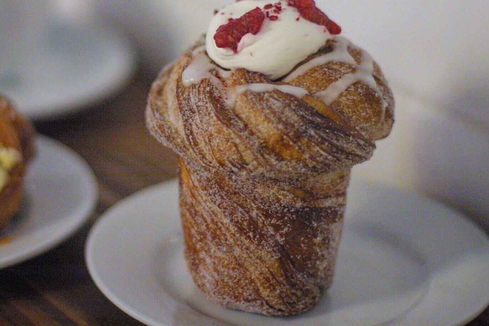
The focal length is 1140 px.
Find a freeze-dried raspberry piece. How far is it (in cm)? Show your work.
Pixel: (239, 29)
Edges: (216, 44), (263, 12)
Apparent size = √((263 - 216)² + (44 - 12)²) = 57 px
Physical size ≈ 1.9 cm
Distance from the camera = focal length · physical size / apparent size = 1140 · 1.9 / 57 = 38.0 cm
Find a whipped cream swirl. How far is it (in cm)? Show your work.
Pixel: (268, 40)
Edges: (206, 40), (331, 36)
Apparent size = √((331 - 206)² + (40 - 36)²) = 125 px
Physical size ≈ 4.2 cm
Distance from the camera = focal length · physical size / apparent size = 1140 · 4.2 / 125 = 38.3 cm
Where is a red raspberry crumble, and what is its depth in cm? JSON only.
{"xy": [310, 10], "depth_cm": 38.5}
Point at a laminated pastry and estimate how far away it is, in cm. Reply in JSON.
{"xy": [268, 148], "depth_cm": 36.2}
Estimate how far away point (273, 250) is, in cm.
38.9
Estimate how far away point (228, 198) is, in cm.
38.7
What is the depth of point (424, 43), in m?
0.465
